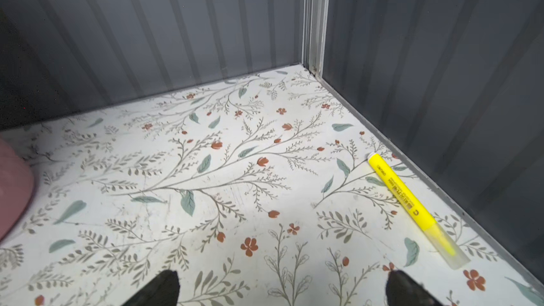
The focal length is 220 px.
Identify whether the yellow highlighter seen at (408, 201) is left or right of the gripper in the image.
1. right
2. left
1. right
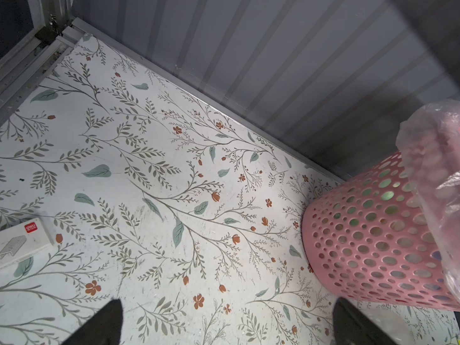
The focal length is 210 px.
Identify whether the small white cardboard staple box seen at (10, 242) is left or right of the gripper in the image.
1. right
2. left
2. left
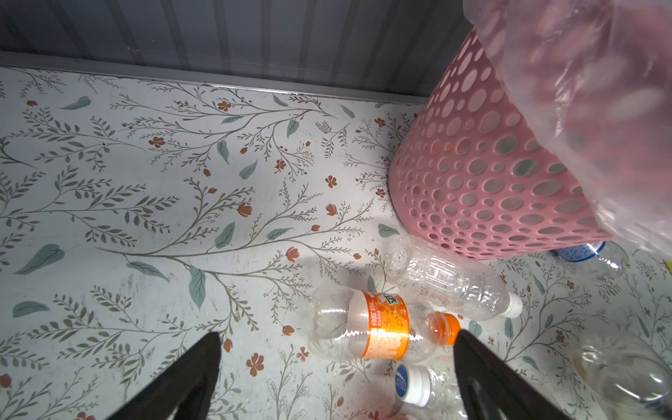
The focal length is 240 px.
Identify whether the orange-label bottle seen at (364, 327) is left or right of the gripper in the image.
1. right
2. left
1. right
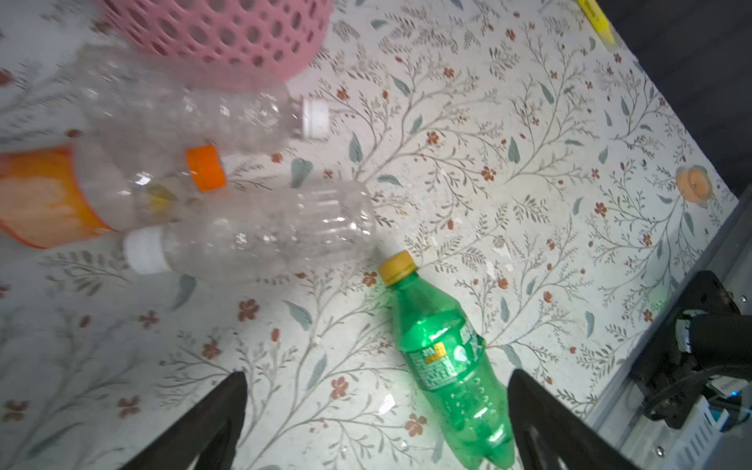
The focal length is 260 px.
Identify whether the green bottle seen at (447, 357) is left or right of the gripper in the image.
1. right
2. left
1. right
